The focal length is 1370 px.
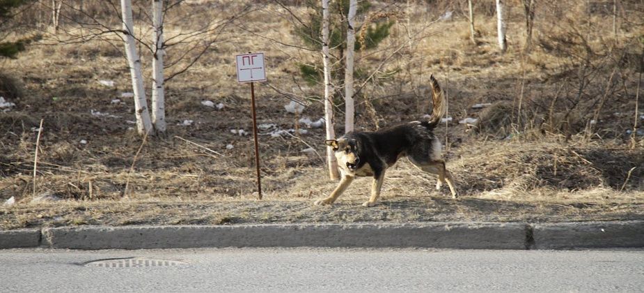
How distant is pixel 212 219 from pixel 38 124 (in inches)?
603

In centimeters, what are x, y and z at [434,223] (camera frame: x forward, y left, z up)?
(1324, -109, -75)

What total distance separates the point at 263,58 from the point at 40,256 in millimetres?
4981

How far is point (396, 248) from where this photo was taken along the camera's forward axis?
42.8 ft

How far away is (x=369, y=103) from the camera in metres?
20.9

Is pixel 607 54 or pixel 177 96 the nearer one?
pixel 607 54

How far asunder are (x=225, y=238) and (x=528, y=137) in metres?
11.7

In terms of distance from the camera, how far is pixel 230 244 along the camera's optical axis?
43.5 feet

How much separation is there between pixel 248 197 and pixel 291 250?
5896mm

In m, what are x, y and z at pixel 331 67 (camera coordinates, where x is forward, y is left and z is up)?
(19.72, -0.13, 1.14)

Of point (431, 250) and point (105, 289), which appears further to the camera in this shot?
point (431, 250)

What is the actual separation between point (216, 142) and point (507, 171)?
29.6 feet

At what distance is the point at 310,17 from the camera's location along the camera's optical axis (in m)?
21.5

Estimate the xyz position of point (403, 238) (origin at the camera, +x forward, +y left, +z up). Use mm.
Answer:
(13102, -782, -885)

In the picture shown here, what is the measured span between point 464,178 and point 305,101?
4.33m

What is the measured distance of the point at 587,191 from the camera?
18172 mm

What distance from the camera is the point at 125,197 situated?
1842 cm

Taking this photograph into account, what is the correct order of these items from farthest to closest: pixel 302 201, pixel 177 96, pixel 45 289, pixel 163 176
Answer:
pixel 177 96, pixel 163 176, pixel 302 201, pixel 45 289

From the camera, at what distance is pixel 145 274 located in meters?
11.3

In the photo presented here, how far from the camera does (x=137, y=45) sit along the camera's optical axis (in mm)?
42969

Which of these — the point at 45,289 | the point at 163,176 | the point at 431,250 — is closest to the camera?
the point at 45,289

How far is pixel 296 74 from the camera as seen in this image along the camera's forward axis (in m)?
37.1
